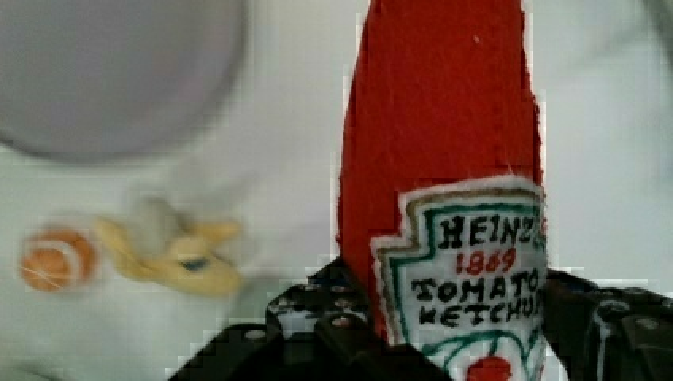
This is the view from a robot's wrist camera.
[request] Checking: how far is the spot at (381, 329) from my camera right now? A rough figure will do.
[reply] ~5 inches
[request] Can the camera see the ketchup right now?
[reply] yes
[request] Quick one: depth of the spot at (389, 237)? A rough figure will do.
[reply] ~5 inches
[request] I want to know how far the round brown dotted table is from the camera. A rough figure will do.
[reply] I can't spot any round brown dotted table.
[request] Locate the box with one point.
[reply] No box in view, so I can't say.
